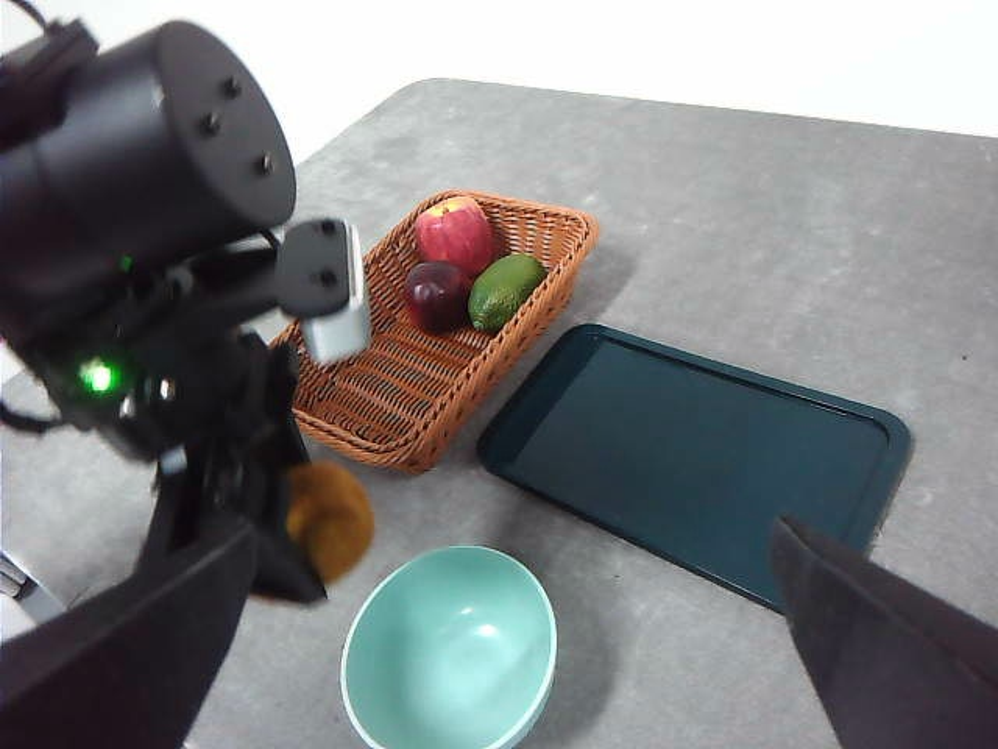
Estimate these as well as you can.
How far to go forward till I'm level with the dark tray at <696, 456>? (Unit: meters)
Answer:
About 0.329 meters
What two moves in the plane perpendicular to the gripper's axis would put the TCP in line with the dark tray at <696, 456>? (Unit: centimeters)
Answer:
Right by 12.8 centimeters, then down by 15.9 centimeters
